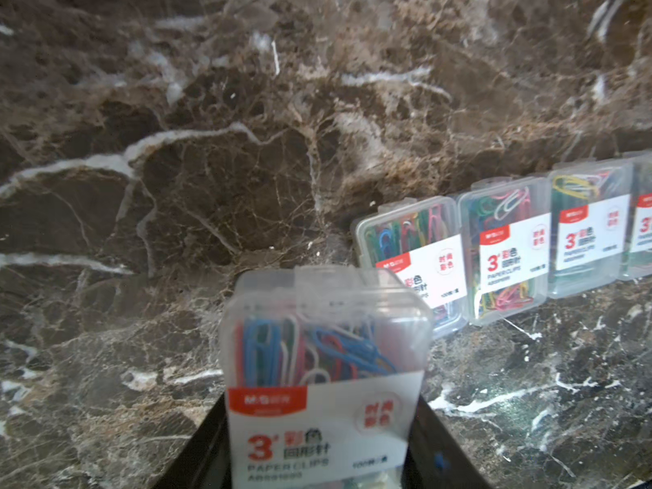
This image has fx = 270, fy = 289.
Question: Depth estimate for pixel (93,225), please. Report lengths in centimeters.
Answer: The depth is 12.1 cm.

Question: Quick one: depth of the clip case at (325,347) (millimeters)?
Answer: Somewhere near 62 mm.

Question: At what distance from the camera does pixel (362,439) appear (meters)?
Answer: It's 0.071 m away.

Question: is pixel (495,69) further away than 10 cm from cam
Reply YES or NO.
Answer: YES

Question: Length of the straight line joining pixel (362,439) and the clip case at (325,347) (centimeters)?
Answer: Close to 2.9 cm.

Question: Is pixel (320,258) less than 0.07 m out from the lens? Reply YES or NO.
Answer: NO

